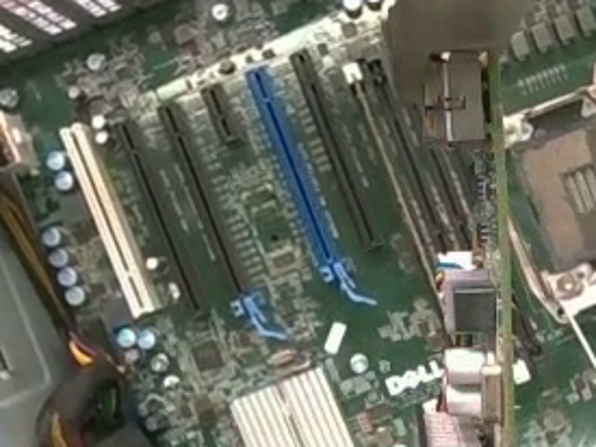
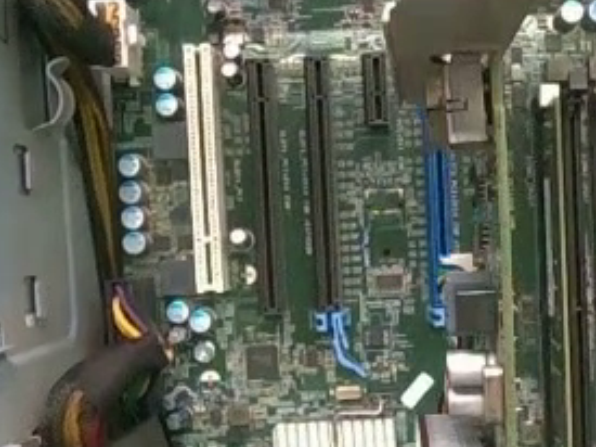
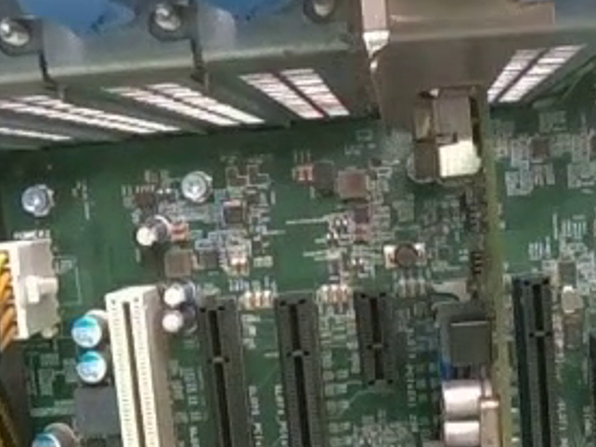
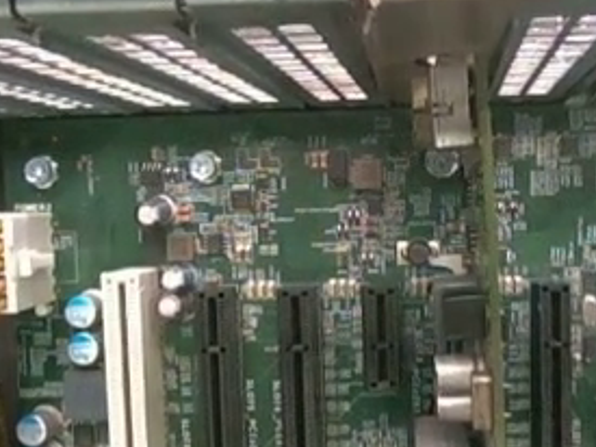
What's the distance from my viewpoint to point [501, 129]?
Somewhere near 20.4 cm.
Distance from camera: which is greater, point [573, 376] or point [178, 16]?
Point [573, 376], I'd say.
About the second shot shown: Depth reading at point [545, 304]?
Looks like 29.9 cm.
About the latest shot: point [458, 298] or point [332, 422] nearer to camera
Point [458, 298], I think.
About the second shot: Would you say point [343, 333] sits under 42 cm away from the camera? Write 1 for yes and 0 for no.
1
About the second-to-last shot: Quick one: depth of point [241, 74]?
Point [241, 74] sits about 12.9 cm away.
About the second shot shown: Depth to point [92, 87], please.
29.6 cm or so.
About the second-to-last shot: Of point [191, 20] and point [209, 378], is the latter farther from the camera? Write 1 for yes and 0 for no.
1
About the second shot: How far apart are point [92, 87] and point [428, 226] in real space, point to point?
Straight line: 12.3 cm.
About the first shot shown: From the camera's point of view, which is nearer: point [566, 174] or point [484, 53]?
Point [484, 53] sits closer.
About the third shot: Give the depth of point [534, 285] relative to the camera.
I'd say 20.9 cm.
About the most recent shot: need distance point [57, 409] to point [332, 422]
Close to 7.1 cm.
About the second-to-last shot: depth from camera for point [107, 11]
Approximately 10.9 cm.
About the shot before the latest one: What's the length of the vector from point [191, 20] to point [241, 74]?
Estimated: 1.5 cm.
